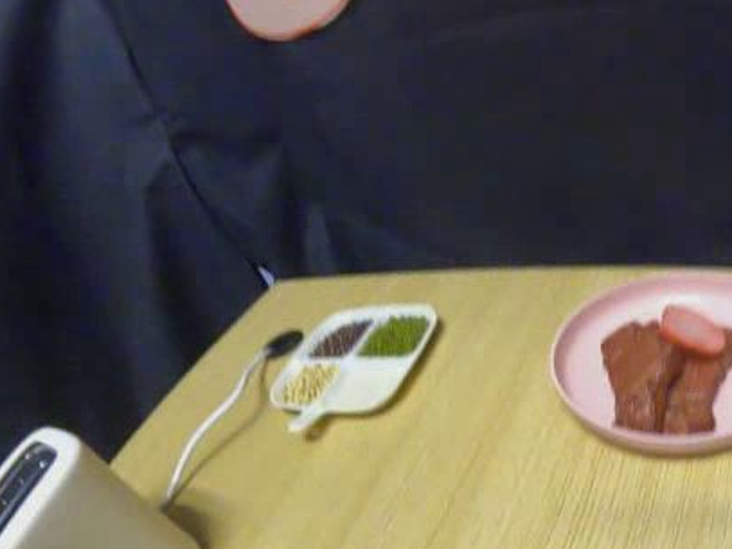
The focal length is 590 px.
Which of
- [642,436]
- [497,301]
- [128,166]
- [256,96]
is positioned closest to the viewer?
[642,436]

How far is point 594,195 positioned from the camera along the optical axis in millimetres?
642

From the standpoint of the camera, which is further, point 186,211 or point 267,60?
point 186,211

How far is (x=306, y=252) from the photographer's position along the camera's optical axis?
3.728 ft

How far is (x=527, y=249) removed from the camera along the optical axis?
0.768 meters

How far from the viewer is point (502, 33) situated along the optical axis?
58.4cm

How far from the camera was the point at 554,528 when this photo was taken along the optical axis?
1.072 feet

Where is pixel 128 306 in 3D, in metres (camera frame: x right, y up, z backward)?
(-0.458, -0.043, -1.071)

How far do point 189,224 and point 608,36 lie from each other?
31.94 inches

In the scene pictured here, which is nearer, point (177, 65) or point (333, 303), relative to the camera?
point (333, 303)

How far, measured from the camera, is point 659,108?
525 mm

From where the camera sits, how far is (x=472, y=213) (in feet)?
2.600

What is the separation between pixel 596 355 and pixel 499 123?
35.3 cm

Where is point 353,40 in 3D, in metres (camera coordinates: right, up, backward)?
(-0.040, 0.349, -0.720)

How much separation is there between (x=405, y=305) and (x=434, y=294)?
0.173ft

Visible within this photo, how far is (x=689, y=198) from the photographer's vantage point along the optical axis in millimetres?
559

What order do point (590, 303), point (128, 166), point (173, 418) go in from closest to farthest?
point (590, 303) → point (173, 418) → point (128, 166)

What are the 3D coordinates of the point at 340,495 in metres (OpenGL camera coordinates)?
(-0.027, -0.196, -0.440)

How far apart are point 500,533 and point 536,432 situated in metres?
0.103

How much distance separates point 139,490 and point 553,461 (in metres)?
0.445

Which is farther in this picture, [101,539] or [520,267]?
[520,267]

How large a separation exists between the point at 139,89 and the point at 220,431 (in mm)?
761

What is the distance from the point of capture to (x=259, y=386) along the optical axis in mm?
662
